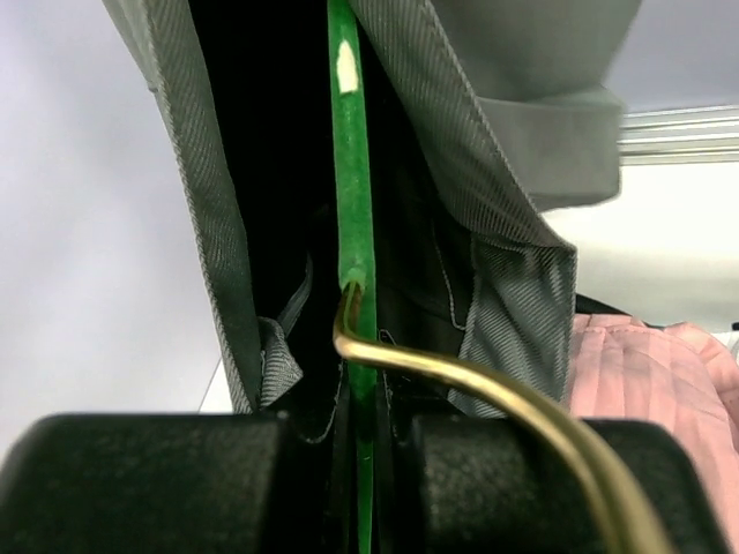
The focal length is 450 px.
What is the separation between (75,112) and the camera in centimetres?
45.7

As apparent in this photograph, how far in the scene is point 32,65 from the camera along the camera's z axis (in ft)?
1.380

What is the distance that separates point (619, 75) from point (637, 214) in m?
0.168

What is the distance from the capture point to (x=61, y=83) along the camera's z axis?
1.455 feet

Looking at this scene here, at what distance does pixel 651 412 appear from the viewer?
0.617 feet

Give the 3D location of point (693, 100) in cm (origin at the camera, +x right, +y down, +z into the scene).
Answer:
(37.4, -21.0, 51.7)

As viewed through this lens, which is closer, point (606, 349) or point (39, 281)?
point (606, 349)

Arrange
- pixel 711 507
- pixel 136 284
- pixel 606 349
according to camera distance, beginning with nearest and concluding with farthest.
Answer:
1. pixel 711 507
2. pixel 606 349
3. pixel 136 284

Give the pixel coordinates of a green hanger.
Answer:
(352, 196)

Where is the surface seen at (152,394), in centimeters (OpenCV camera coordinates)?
(-27.7, 14.3, 56.8)

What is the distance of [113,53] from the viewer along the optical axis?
485 millimetres

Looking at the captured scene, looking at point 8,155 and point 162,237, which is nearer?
point 8,155

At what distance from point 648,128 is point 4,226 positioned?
0.676 meters

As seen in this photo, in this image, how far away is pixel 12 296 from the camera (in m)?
0.423

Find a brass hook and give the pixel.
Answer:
[485, 387]

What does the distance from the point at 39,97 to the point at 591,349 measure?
52.0 centimetres

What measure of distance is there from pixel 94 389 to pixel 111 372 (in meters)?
0.025

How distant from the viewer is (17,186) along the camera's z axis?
16.53 inches

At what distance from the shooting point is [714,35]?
1.524 feet
